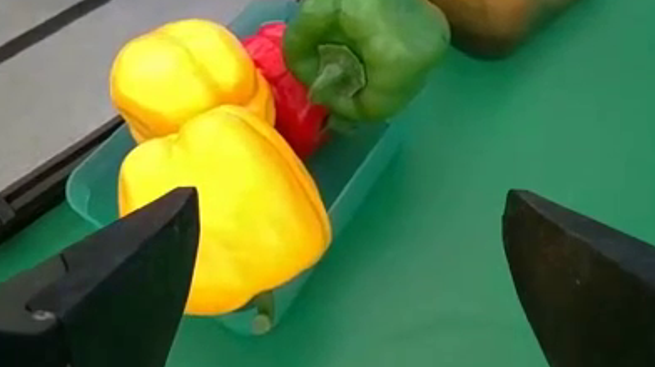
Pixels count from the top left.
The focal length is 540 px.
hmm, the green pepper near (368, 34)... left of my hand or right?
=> right
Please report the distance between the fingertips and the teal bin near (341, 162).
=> Looks like 23.7 centimeters.
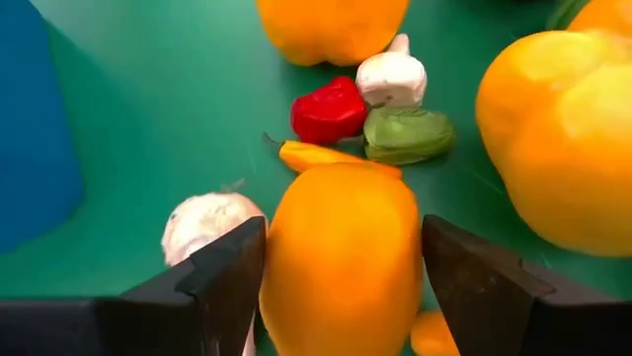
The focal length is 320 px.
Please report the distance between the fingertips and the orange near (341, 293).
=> Looks like 2.4 centimeters.
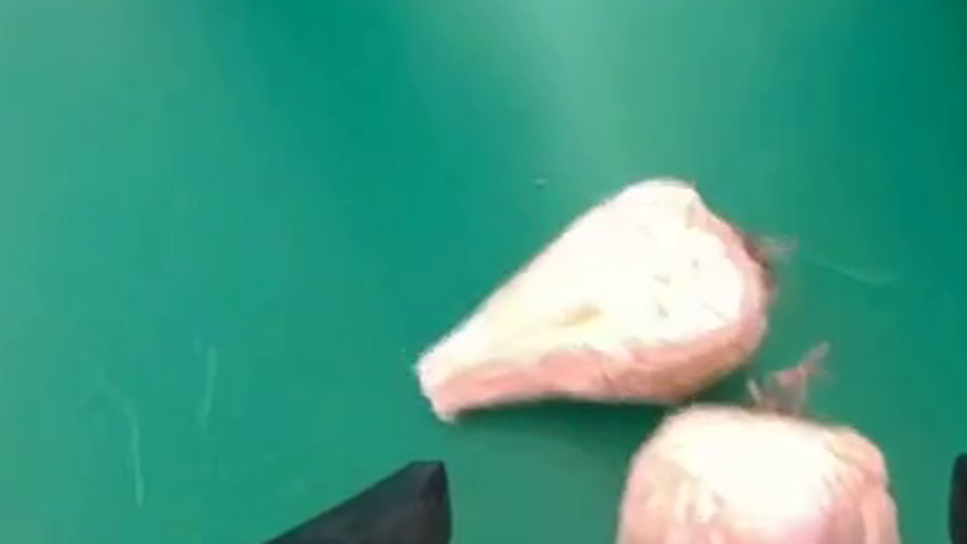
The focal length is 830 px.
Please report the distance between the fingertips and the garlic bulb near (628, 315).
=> Looks like 4.7 centimeters.
